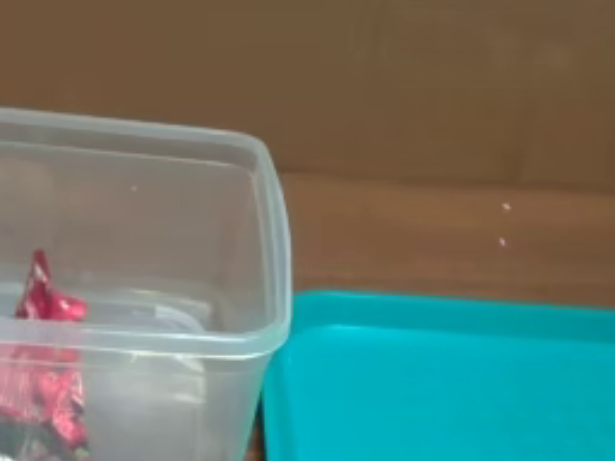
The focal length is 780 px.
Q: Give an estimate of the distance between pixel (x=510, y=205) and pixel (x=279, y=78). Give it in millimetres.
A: 209
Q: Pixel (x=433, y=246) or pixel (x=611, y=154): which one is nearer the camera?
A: pixel (x=433, y=246)
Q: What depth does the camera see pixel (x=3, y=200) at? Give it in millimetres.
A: 390
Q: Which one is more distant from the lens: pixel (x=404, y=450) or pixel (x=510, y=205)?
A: pixel (x=510, y=205)
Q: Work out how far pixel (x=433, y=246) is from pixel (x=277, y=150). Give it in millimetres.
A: 152
